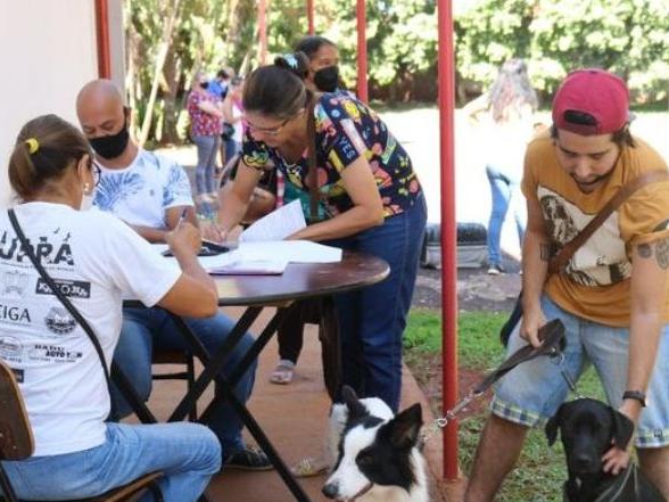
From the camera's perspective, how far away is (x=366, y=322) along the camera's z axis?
4.25 metres

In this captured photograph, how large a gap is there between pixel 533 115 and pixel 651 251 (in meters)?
6.25

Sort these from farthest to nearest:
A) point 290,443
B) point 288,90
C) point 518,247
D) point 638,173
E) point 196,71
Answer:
1. point 196,71
2. point 518,247
3. point 290,443
4. point 288,90
5. point 638,173

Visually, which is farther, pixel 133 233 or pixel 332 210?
pixel 332 210

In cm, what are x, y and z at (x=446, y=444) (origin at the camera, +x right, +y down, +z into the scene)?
(47, 81, 445)

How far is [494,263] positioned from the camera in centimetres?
962

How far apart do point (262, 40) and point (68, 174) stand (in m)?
10.7

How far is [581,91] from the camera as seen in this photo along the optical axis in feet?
9.97

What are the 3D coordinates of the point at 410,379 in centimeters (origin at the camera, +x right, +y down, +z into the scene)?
(43, 73, 601)

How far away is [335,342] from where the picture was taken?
423 cm

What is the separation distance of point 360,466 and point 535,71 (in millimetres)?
33795

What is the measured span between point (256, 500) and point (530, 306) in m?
1.51

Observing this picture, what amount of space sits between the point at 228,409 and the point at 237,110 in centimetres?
1187

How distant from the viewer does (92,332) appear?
272cm

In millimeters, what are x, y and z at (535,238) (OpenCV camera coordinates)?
(676, -42, 3588)

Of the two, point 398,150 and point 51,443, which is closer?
point 51,443

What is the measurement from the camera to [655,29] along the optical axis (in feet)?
115

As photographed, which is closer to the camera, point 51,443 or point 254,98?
point 51,443

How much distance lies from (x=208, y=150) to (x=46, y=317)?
12744 mm

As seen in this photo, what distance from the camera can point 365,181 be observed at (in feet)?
12.8

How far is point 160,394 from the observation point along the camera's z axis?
5734 millimetres

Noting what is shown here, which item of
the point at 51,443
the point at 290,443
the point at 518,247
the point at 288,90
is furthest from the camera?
the point at 518,247

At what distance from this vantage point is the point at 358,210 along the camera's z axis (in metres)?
3.94
